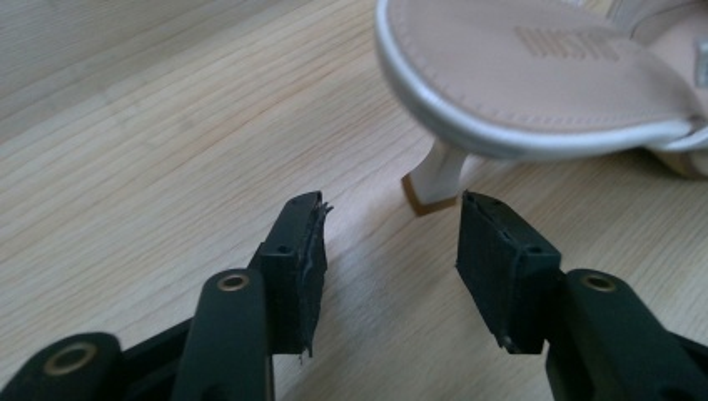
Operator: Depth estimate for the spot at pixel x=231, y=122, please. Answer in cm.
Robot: ~14.5 centimeters
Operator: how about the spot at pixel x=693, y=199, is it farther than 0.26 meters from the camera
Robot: No
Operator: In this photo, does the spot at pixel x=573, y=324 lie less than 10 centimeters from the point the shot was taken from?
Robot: Yes
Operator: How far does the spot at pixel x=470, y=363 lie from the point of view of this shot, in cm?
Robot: ~10.7 centimeters
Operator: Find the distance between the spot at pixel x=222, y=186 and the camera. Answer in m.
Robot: ~0.132 meters
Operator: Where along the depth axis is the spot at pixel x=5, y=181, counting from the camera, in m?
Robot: ~0.132 meters
